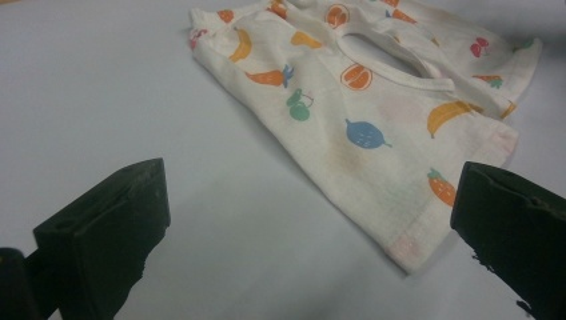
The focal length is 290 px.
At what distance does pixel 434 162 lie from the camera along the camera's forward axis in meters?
0.194

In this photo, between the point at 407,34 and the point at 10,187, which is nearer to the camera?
the point at 10,187

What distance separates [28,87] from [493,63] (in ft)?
1.312

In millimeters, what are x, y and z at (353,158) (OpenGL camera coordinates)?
(46, 2, -189)

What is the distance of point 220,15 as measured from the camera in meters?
0.275

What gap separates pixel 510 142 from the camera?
8.39 inches

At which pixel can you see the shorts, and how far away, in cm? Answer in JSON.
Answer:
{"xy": [373, 114], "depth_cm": 21.9}

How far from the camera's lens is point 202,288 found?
13.3cm

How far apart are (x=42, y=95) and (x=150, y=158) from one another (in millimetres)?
103

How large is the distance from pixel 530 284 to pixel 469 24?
14.25 inches

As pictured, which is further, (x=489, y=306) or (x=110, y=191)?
(x=489, y=306)

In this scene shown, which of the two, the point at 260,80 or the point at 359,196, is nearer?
the point at 359,196

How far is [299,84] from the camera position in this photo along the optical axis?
0.217 meters

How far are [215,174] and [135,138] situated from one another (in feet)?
0.199

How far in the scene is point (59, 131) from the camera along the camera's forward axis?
0.184m

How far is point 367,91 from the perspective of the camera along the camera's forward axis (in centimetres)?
23.7

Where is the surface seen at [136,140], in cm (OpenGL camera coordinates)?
(-9.3, 1.3, -18.4)

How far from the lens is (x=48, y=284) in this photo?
0.055 meters
